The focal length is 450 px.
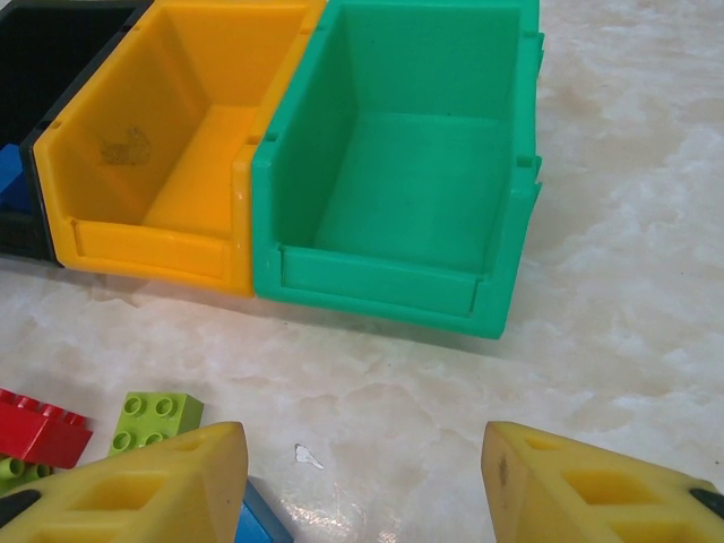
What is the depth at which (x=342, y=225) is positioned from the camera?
10.60 inches

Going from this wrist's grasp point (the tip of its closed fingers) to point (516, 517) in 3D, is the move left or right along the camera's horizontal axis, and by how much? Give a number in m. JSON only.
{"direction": "right", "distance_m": 0.026}

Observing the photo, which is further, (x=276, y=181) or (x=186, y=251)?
(x=186, y=251)

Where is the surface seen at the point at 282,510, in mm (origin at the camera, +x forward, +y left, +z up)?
(197, 36, -105)

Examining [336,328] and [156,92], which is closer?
[336,328]

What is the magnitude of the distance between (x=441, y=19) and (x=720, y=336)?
219 mm

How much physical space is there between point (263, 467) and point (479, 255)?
0.16 meters

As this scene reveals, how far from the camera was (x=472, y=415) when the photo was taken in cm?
20.8

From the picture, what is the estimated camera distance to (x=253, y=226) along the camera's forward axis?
207mm

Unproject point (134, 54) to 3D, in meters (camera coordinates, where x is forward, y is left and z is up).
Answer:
(0.268, 0.139, 0.135)

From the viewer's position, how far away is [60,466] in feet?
0.69

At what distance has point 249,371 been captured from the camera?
23.3cm

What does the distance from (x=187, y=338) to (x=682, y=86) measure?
1.177 feet

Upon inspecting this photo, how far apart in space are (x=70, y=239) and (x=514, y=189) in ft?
0.75

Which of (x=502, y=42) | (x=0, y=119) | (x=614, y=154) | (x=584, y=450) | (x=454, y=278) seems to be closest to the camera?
(x=584, y=450)

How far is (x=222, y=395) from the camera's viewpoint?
0.23 metres

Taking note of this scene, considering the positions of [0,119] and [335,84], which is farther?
[0,119]

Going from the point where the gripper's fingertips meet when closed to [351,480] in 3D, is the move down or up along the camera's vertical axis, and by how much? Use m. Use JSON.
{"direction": "down", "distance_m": 0.057}

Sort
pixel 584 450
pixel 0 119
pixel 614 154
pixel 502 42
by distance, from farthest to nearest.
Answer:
pixel 0 119 > pixel 614 154 > pixel 502 42 > pixel 584 450

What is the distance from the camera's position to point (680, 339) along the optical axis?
213mm

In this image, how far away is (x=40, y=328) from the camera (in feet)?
0.87

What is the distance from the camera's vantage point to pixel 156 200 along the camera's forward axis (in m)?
0.30

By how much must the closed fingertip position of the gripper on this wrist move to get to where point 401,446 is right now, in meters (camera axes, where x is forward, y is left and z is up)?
(0.112, -0.017, -0.043)

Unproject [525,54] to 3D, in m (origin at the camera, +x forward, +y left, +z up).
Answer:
(0.218, -0.081, 0.109)

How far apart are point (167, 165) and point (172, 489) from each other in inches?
11.32

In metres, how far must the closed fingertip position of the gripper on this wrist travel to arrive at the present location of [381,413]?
0.12

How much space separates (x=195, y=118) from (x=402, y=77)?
158mm
